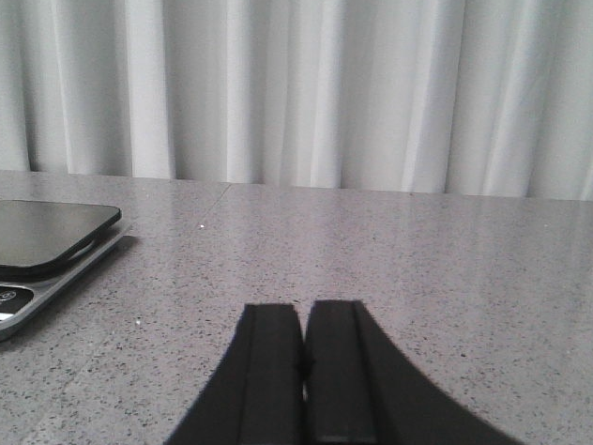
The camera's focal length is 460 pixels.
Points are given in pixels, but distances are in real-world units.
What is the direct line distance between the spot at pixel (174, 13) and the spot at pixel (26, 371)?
Roughly 54.4 centimeters.

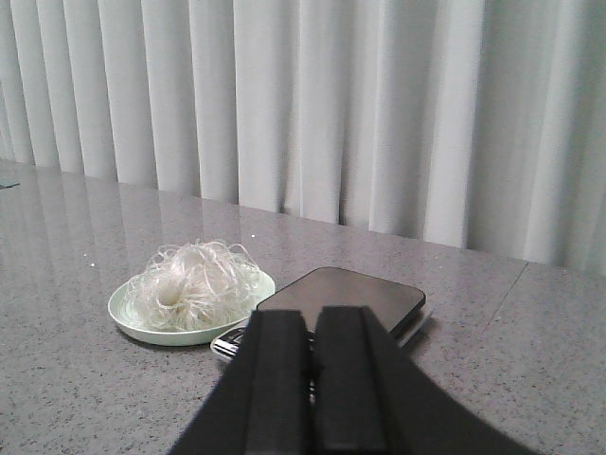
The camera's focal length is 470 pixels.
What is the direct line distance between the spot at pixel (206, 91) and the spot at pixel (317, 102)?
Roughly 27.8 centimeters.

